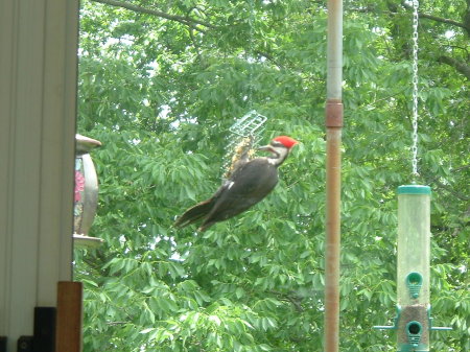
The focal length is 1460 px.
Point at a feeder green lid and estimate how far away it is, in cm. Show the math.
Position in the image: (414, 189)
Edges: (398, 189), (430, 190)
Span in the image = sqrt((430 - 398)**2 + (190 - 189)**2) = 32 px
Actual span ~ 7.8 cm
Depth = focal length * actual span / span in the image = 1460 * 7.8 / 32 = 355.9 cm
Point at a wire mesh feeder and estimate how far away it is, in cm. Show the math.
Position in the image: (242, 141)
Edges: (222, 179), (257, 113)
Span in the image = sqrt((257 - 222)**2 + (179 - 113)**2) = 75 px
Actual span ~ 18.1 cm
Depth = focal length * actual span / span in the image = 1460 * 18.1 / 75 = 352.3 cm
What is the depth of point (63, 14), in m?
1.761
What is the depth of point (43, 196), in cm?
174.2
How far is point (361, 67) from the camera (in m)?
3.888
